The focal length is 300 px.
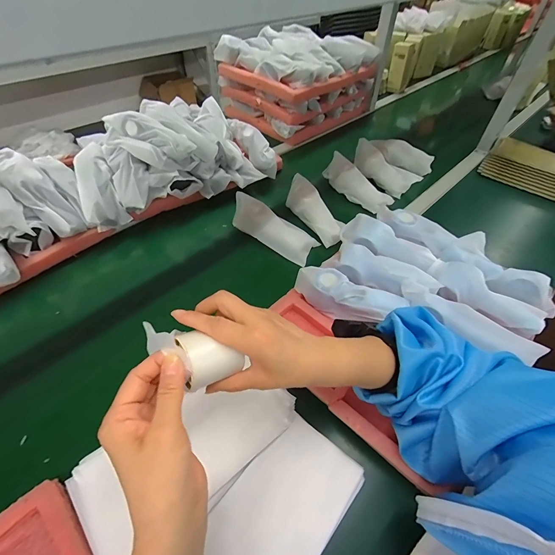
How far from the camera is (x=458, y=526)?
232 millimetres

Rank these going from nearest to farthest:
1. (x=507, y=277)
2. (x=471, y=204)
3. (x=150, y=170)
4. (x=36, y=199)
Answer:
(x=507, y=277)
(x=36, y=199)
(x=150, y=170)
(x=471, y=204)

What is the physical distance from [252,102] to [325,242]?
24.42 inches

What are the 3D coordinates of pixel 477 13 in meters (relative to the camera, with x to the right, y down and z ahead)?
(0.896, -1.183, 1.349)

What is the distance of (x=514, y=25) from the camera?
1.965m

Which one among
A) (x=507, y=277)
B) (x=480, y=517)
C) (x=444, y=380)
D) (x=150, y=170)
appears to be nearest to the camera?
(x=480, y=517)

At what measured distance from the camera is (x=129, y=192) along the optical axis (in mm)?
620

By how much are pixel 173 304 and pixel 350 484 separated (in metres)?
0.391

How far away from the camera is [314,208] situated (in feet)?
2.200

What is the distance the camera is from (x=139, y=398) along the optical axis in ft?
0.771

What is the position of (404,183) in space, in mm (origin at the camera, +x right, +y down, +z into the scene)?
(326, -241, 773)

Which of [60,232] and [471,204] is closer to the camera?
[60,232]

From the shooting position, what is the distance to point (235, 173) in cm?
74.2

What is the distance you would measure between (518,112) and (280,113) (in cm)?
123.9

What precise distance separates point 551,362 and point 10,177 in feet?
5.443

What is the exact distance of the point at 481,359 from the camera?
0.336 metres

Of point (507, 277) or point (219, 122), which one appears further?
point (219, 122)

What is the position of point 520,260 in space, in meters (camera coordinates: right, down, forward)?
(0.536, -0.038, 0.665)

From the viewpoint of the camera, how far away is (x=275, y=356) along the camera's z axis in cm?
27.4

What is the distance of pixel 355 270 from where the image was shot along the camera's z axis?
51.7 cm

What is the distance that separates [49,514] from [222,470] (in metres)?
0.189

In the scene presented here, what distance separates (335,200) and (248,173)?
0.780 ft

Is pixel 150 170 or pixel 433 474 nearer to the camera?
pixel 433 474
